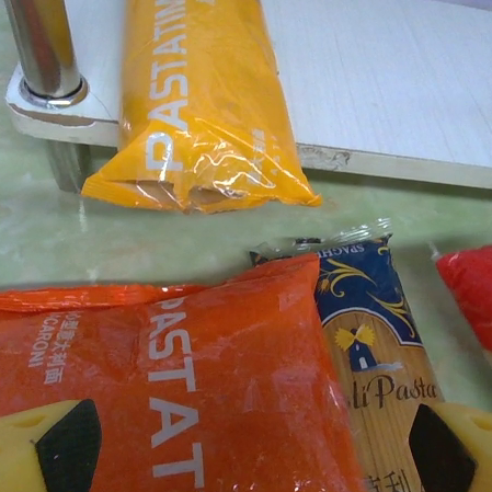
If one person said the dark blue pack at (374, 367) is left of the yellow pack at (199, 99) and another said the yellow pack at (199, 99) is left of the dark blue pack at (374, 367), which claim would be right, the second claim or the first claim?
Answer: The second claim.
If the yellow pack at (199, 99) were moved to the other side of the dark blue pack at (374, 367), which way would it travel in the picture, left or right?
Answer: Right.
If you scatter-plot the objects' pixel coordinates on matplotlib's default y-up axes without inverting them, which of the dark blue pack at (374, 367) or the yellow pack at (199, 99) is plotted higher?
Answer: The dark blue pack.
